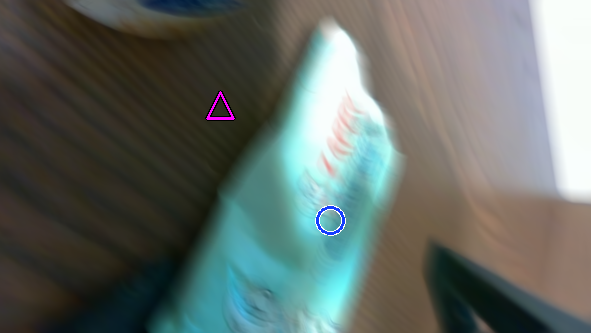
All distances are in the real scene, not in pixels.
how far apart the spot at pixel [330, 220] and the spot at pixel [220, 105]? 5.6 cm
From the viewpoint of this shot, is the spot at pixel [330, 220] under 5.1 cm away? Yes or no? no
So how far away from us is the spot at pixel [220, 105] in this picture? 10.6 cm
